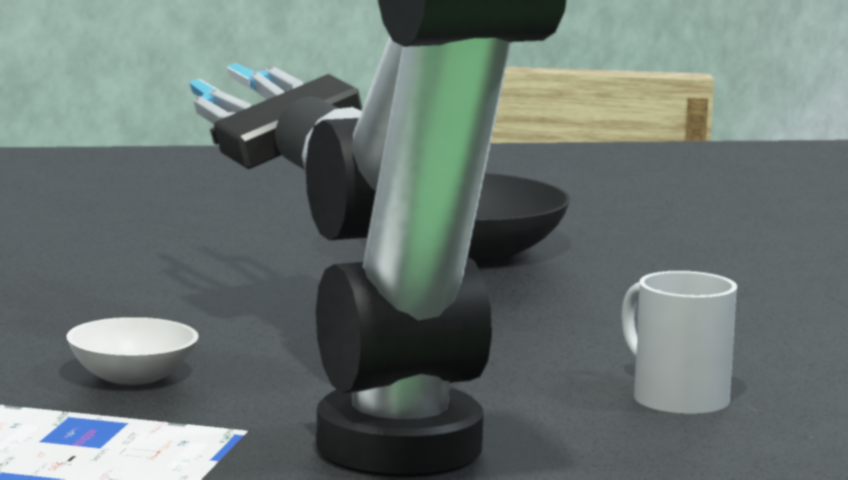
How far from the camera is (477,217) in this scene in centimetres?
244.9

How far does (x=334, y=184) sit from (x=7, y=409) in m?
0.29

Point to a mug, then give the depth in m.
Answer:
(681, 340), 1.925 m

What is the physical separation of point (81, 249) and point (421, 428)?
2.185 feet

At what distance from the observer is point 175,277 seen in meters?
2.27

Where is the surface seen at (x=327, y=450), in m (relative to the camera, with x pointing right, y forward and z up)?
(-0.067, 1.803, -0.146)

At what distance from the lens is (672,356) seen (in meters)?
1.93

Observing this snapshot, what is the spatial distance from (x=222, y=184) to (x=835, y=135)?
180.03 inches

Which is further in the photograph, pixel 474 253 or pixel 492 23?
pixel 474 253

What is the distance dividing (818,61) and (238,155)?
5.00 metres

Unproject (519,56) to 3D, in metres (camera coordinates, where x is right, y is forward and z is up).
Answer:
(0.224, 6.092, 0.431)

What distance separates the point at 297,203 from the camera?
8.366 ft

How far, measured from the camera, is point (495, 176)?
2460mm

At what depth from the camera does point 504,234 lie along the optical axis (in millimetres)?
2300

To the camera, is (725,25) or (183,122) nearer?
(183,122)

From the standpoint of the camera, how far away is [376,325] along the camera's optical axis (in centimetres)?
175.9

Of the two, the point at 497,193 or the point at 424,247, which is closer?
the point at 424,247

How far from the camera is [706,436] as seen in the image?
188.7 cm
